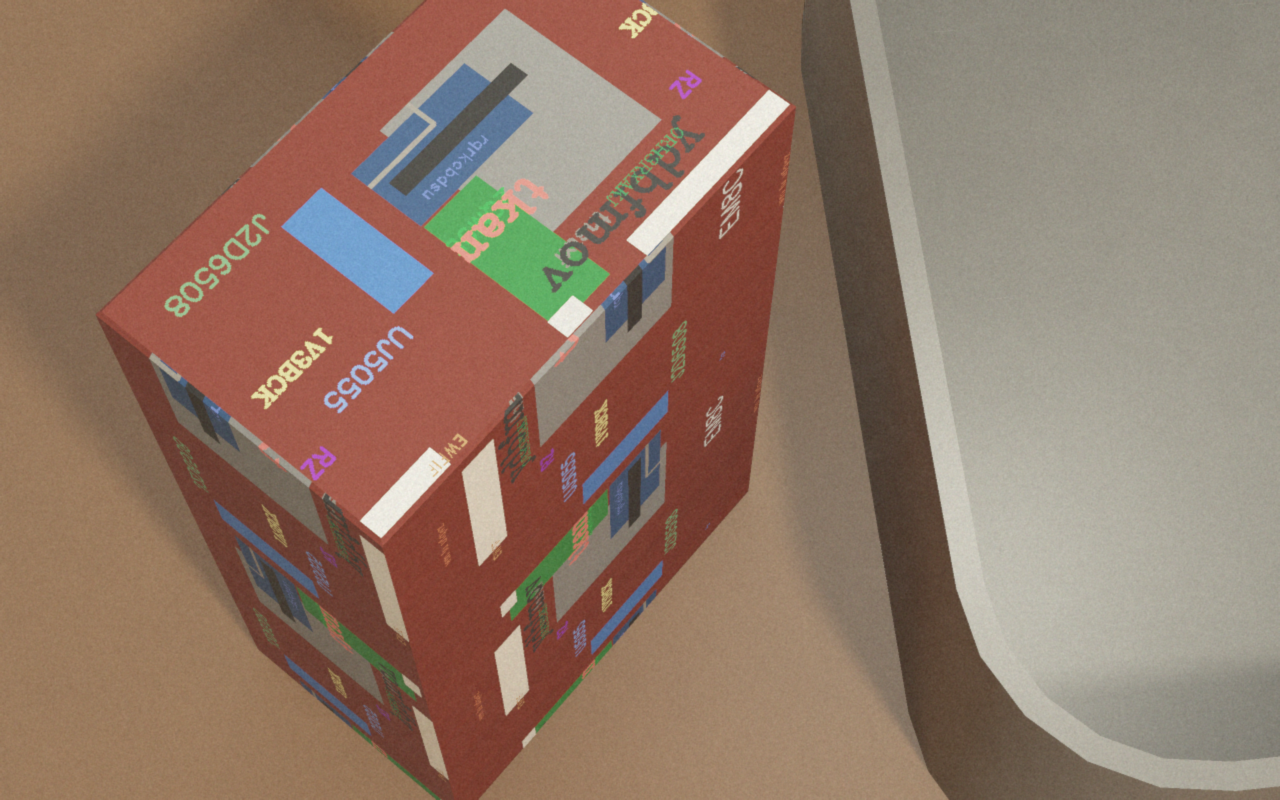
Prompt: What's the distance to pixel [133, 422] from the camera position? [cm]
Response: 50.4 cm

Prompt: What's the distance from my viewpoint to pixel [1035, 398]? [cm]
Response: 50.4 cm

Prompt: Can you estimate how far the box at [471, 362] is from pixel [1193, 543]? [cm]
Response: 21.9 cm

Prompt: Does the box at [471, 362] fall at a range of less than 82 cm from the camera?
Response: yes

